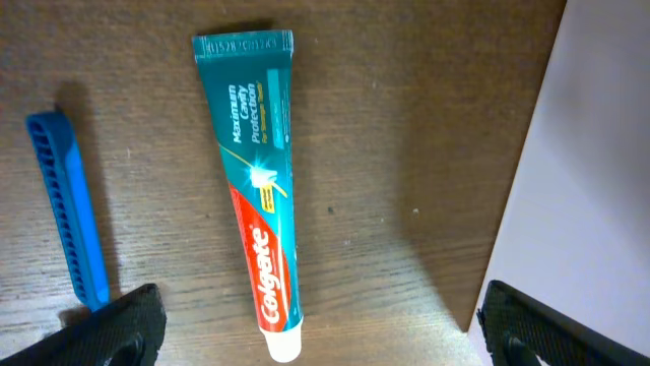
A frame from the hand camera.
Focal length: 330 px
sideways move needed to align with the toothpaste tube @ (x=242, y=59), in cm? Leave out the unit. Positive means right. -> -2.8
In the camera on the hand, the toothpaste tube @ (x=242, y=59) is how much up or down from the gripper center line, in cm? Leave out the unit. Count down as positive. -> -6.1
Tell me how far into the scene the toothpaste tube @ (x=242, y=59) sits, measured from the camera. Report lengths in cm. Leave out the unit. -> 11.2
